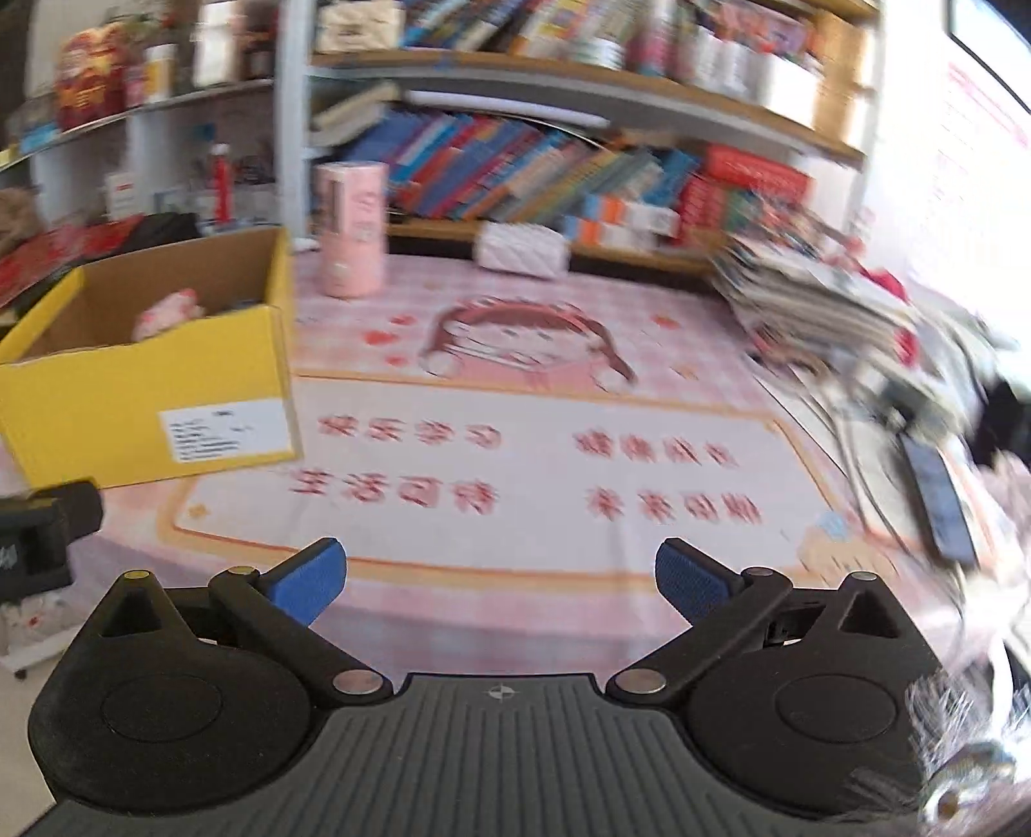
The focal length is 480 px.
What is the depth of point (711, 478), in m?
0.348
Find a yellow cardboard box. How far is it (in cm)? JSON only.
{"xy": [191, 399], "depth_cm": 26.1}
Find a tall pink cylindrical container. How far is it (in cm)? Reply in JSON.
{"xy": [352, 190], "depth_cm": 47.6}
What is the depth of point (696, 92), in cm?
53.5
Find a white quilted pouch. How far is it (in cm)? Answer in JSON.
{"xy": [510, 248], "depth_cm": 63.0}
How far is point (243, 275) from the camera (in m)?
0.410
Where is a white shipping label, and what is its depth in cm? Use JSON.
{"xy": [241, 428], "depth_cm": 28.8}
